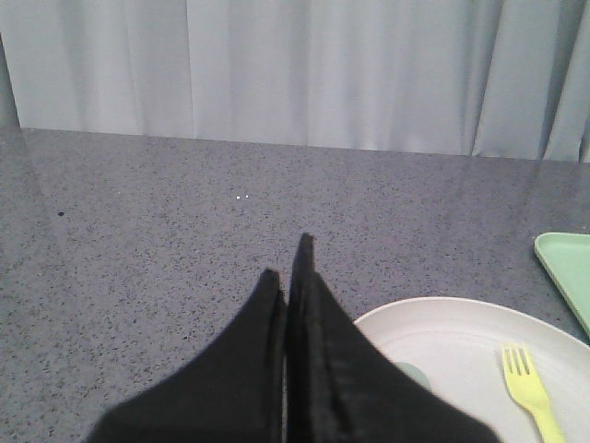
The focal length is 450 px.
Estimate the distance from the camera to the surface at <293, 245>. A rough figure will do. Somewhere near 49 centimetres.
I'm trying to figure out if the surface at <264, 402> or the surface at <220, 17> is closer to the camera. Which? That's the surface at <264, 402>.
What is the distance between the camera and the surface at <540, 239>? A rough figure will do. Close to 50 centimetres.
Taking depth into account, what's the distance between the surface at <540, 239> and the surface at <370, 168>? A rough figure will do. The distance is about 25 centimetres.
